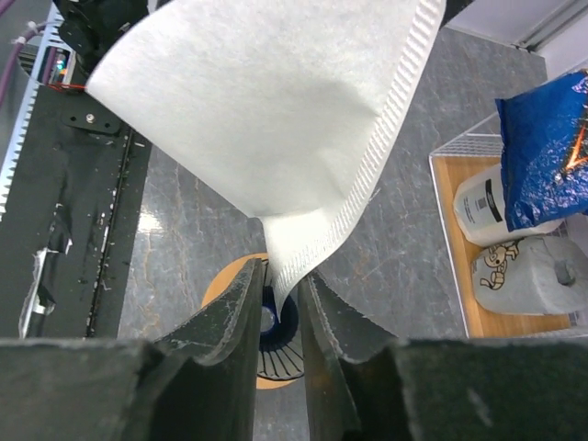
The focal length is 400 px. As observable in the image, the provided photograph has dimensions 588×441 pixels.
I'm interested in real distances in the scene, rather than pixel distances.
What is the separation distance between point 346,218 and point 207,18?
0.215 ft

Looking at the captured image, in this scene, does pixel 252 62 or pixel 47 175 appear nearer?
pixel 252 62

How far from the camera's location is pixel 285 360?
0.351 meters

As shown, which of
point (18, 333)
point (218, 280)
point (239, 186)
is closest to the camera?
point (239, 186)

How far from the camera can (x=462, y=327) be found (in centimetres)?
58.8

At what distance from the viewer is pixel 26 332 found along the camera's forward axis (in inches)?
16.47

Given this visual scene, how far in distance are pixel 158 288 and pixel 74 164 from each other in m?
0.183

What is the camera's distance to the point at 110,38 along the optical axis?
415 mm

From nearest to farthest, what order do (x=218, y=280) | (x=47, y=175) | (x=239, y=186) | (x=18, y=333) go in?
(x=239, y=186) < (x=218, y=280) < (x=18, y=333) < (x=47, y=175)

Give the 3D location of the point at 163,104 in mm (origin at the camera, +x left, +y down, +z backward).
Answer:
(36, -32, -109)

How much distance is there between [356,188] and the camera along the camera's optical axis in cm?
11.6

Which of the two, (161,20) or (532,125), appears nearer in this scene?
(161,20)

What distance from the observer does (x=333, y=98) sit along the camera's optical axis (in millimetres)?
106

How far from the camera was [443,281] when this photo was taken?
598 millimetres

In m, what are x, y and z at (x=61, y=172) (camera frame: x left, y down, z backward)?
(0.282, -0.059, -0.470)

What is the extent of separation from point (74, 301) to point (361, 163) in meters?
0.440

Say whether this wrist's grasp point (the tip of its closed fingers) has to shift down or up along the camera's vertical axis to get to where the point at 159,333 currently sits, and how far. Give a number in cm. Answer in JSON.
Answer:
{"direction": "down", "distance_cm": 11.6}

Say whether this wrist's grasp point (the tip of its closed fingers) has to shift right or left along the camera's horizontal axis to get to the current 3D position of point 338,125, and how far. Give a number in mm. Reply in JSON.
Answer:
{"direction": "right", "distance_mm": 18}

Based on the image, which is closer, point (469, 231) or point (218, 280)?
point (218, 280)

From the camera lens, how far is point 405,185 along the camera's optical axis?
62.1 centimetres

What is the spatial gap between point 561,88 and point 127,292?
52.6 centimetres

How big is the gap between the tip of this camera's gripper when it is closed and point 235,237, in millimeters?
377

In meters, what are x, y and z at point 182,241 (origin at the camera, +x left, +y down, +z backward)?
(0.141, 0.026, -0.498)

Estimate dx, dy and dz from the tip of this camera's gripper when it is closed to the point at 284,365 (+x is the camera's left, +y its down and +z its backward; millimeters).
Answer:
(3, 110, -200)

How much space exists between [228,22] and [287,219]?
2.55 inches

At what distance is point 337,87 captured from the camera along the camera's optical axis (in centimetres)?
10.4

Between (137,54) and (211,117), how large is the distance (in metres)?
0.024
